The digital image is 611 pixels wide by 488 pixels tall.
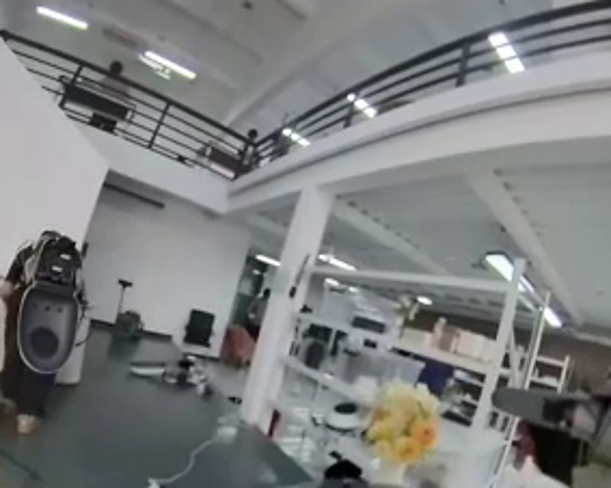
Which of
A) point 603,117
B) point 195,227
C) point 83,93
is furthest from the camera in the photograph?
point 195,227

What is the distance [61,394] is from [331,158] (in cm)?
315.3

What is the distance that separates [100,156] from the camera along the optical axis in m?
2.929

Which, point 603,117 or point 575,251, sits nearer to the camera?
point 603,117

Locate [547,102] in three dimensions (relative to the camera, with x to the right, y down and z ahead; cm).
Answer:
(131.9, -87.2, 156.1)

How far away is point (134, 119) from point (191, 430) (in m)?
4.700

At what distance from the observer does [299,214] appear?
3247mm

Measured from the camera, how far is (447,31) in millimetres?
4871

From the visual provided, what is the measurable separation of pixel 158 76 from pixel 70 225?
593.1cm

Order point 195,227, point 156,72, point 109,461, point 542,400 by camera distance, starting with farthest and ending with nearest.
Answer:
point 156,72 → point 195,227 → point 109,461 → point 542,400

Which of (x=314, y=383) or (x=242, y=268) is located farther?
(x=242, y=268)

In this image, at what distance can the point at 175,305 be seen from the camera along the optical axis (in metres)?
5.789

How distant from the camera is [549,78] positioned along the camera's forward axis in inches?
59.15

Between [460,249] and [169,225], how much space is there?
15.827 feet

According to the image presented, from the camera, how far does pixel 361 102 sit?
3744 millimetres

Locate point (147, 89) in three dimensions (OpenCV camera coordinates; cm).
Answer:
(-229.2, -233.3, 458.4)

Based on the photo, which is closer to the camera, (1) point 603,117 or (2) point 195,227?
(1) point 603,117

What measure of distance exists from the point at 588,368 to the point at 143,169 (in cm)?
840.4

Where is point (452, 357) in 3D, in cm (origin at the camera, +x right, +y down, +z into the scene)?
(77.9, 57.7, 153.1)

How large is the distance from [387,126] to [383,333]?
5.112ft

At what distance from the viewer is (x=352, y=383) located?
215.0 cm

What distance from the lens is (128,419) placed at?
2.162 metres

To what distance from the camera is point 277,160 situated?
3.898 m
